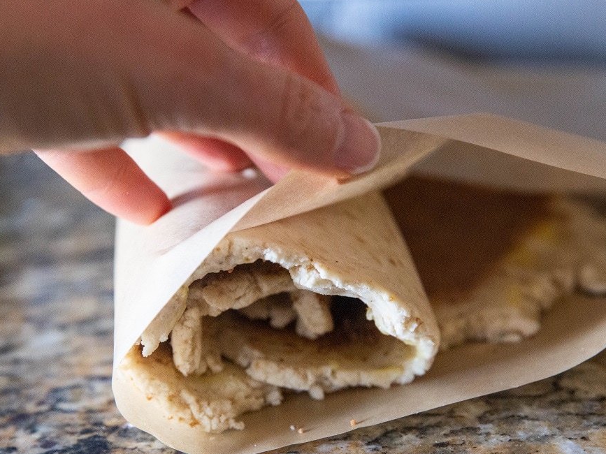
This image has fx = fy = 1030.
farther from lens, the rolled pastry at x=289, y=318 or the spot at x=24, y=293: the spot at x=24, y=293
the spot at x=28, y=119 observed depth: 190 millimeters
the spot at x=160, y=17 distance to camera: 195 millimeters
